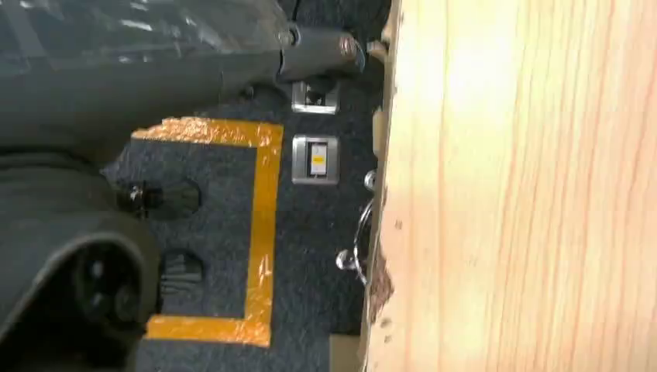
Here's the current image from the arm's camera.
From the viewpoint of this photo, pixel (306,202) is 76.4 cm away.
From the viewpoint of this photo, pixel (298,346) is 76.7 cm away.
From the viewpoint of this photo, pixel (201,301) is 74.7 cm away.
From the viewpoint of this photo, pixel (255,301) is 75.8 cm away.
From the viewpoint of this photo, pixel (245,250) is 77.0 cm away.
From the viewpoint of this photo, pixel (188,145) is 74.7 cm away.
Measured point to point, pixel (245,250) and pixel (188,145) are 27.2 cm apart.
